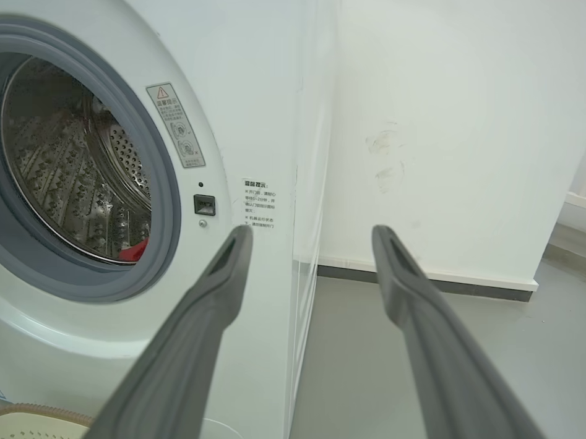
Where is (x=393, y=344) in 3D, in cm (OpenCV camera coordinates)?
(26.2, 32.5, 78.3)

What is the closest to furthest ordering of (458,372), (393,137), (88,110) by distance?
(458,372) → (88,110) → (393,137)

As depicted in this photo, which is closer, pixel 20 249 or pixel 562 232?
pixel 20 249

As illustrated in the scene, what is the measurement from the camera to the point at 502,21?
0.675m

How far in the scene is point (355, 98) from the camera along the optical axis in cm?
81.4

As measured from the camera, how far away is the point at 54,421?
0.449 meters

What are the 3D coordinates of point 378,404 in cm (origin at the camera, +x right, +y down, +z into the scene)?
(18.0, 39.1, 63.1)

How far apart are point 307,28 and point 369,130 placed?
0.645 meters

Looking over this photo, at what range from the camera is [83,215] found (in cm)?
67.6

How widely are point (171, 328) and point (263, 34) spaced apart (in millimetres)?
234

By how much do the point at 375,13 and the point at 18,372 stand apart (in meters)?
1.034

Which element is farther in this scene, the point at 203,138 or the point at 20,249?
the point at 20,249

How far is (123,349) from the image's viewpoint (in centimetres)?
44.2

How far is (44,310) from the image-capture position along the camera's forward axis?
46.0cm

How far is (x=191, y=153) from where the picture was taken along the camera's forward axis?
0.307 meters

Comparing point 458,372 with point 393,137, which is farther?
point 393,137

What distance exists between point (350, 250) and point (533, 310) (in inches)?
23.72

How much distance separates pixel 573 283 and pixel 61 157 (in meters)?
1.594

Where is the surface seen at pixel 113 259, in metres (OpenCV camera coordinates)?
(-0.292, 0.065, 0.506)

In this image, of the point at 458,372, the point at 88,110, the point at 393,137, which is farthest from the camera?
the point at 393,137

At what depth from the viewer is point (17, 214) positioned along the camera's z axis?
0.474 metres

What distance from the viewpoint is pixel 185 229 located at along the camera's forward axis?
349 millimetres

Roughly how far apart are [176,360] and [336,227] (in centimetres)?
92.1
